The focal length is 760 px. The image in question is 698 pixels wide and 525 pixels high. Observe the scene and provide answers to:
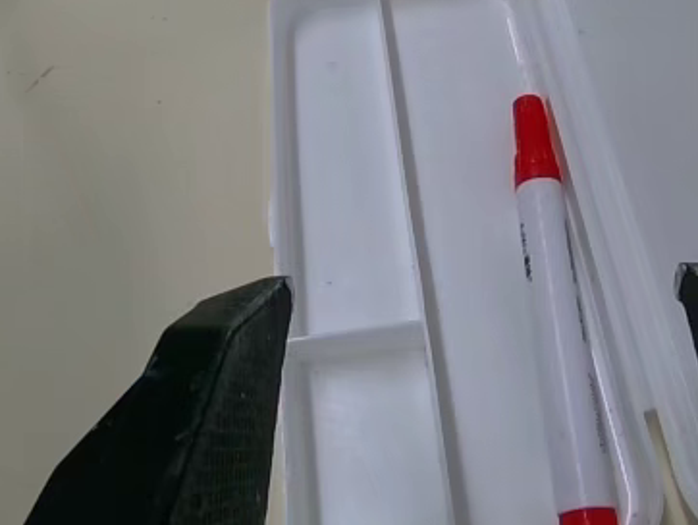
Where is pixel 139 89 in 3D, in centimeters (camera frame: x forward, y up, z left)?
(27.3, 6.1, 7.4)

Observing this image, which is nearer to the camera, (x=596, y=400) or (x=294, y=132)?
(x=596, y=400)

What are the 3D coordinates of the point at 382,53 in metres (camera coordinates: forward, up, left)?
(0.260, 0.072, -0.012)

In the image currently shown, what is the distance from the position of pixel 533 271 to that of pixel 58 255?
146 mm

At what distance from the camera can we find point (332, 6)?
0.899 ft

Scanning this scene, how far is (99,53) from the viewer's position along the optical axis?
0.938 ft

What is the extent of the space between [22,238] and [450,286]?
0.14 metres

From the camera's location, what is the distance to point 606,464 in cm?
18.2

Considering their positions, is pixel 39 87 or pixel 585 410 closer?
pixel 585 410

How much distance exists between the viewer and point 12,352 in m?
0.23

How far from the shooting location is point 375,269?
0.22 m

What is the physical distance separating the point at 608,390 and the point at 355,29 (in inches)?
5.99

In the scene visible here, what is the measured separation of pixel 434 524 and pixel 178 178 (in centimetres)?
13.5

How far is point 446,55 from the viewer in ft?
0.83

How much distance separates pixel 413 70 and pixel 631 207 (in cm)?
9.1

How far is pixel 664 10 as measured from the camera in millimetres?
186

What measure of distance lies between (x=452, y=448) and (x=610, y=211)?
0.257 feet

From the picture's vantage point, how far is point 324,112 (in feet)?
0.83

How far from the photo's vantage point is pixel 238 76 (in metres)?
0.27

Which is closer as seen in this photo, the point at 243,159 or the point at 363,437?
the point at 363,437

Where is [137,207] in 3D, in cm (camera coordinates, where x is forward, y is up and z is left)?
(24.8, 1.8, 6.7)
